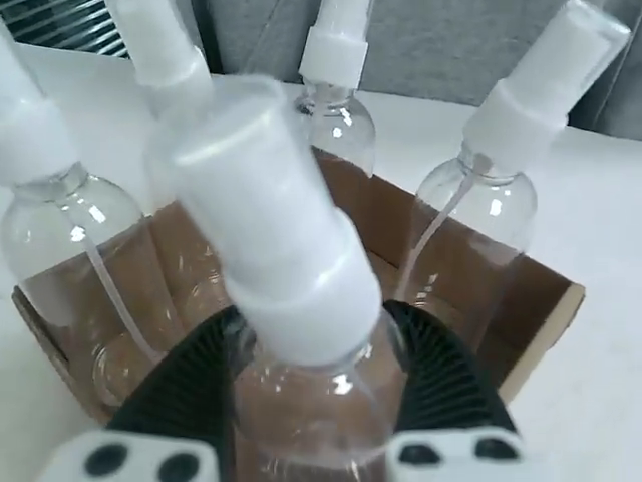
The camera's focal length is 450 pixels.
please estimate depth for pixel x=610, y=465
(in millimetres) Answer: 180
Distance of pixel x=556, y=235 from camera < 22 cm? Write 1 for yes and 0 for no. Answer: 0
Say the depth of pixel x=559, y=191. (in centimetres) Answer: 30.4
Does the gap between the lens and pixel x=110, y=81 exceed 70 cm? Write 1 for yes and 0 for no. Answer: 0
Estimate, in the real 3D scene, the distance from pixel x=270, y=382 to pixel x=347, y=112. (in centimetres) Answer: 11.7
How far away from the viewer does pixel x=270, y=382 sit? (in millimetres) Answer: 103
